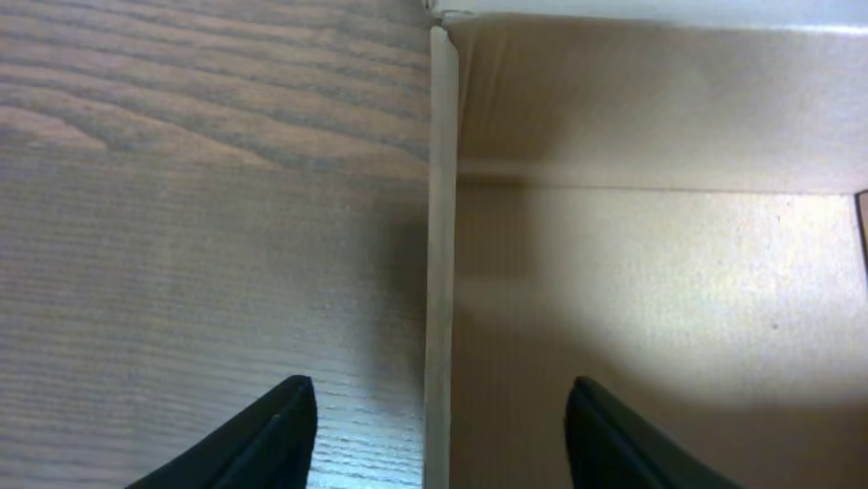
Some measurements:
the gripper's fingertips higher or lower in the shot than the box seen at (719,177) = lower
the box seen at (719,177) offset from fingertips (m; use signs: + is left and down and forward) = [-0.12, -0.02, 0.10]
